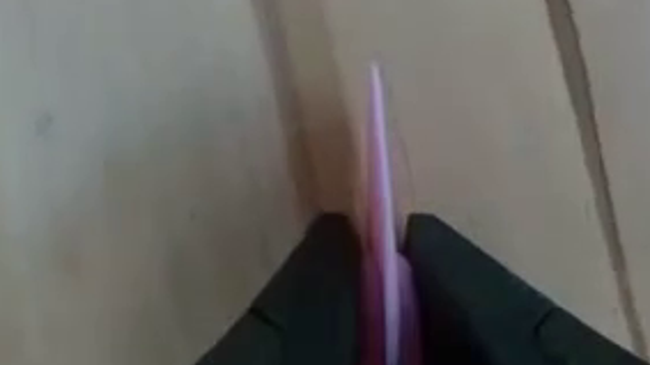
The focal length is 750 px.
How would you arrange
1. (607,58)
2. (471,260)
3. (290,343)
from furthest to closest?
(607,58) > (471,260) > (290,343)

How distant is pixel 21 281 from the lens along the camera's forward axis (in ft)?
0.356

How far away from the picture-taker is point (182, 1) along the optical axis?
0.108 meters

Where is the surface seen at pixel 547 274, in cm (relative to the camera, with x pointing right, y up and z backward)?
(3.3, -1.3, -11.2)

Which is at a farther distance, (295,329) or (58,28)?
(58,28)

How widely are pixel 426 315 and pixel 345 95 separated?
3.7cm

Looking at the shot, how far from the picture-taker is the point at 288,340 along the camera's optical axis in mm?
70

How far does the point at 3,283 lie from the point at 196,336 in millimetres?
29

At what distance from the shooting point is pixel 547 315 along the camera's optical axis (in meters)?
0.077

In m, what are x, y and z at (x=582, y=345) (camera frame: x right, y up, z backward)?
(0.024, -0.015, -0.070)

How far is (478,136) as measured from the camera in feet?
0.365

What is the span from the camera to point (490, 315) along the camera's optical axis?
7.6cm

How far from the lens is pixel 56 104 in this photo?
0.354ft

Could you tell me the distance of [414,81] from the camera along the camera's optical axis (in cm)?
11.0

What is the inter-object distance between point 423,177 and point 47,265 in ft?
0.184

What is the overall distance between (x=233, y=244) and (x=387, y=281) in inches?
1.04

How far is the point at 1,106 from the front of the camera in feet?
0.353

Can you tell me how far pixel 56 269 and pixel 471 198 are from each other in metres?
0.061

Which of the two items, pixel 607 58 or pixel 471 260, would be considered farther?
pixel 607 58

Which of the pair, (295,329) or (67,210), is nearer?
(295,329)

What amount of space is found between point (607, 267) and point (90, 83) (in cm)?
8.1

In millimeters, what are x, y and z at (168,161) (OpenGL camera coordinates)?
(-23, 3, -109)

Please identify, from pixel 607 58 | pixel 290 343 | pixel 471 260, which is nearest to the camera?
pixel 290 343
